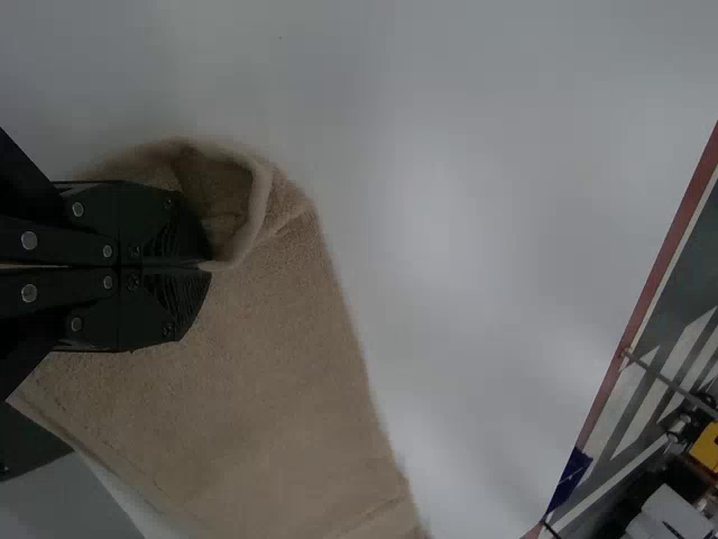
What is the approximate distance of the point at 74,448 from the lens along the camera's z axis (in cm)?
23.6

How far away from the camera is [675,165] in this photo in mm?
434

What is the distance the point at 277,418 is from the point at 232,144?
0.627ft

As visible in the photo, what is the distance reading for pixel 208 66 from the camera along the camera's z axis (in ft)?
0.590

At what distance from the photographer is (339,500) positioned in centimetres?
40.9

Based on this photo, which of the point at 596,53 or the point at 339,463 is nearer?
the point at 596,53

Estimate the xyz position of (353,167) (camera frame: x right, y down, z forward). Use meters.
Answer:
(-0.002, -0.053, 0.242)

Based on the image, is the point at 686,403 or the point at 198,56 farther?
the point at 686,403

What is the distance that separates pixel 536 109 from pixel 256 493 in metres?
0.344

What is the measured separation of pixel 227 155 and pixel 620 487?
7.861 meters

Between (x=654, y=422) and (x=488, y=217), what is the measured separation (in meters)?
6.382

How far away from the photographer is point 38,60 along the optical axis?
15.1 cm

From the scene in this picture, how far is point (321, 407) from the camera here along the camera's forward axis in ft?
1.070

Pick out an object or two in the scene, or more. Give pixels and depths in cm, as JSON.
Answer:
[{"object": "towel", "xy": [281, 382], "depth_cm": 29.0}]

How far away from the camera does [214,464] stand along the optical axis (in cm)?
29.3

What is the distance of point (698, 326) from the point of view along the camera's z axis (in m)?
4.145

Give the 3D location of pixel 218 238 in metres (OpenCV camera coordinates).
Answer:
(-0.068, -0.013, 0.214)

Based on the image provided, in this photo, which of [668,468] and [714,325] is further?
[668,468]
